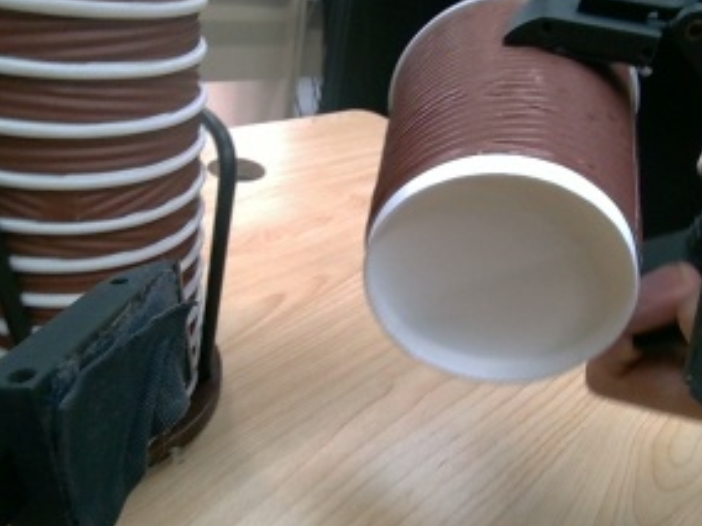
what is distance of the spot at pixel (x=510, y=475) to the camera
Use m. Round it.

0.24 meters

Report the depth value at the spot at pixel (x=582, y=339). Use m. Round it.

0.12 meters

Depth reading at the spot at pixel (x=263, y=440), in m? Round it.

0.24 meters

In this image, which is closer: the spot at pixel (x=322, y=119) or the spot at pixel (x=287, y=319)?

The spot at pixel (x=287, y=319)

